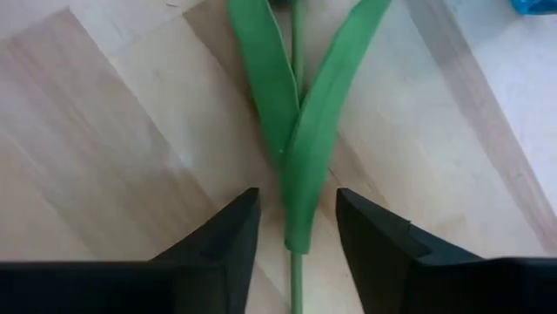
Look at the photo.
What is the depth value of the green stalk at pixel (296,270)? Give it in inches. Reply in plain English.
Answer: From the viewpoint of this photo, the green stalk at pixel (296,270) is 4.4 in away.
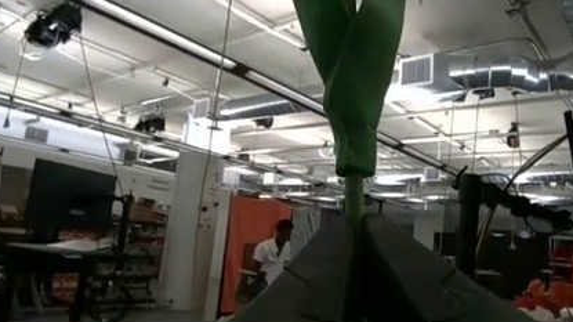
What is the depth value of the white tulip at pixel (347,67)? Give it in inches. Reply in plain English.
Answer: From the viewpoint of this photo, the white tulip at pixel (347,67) is 4.2 in away.
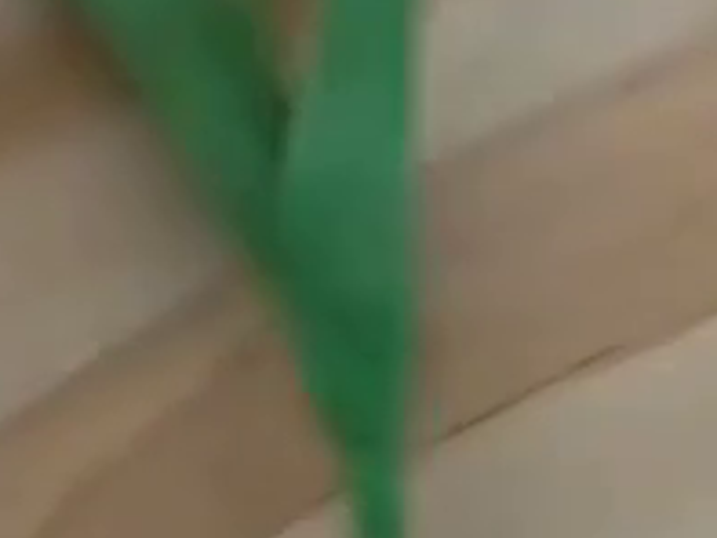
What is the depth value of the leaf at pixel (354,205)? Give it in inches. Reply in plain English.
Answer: From the viewpoint of this photo, the leaf at pixel (354,205) is 6.8 in away.
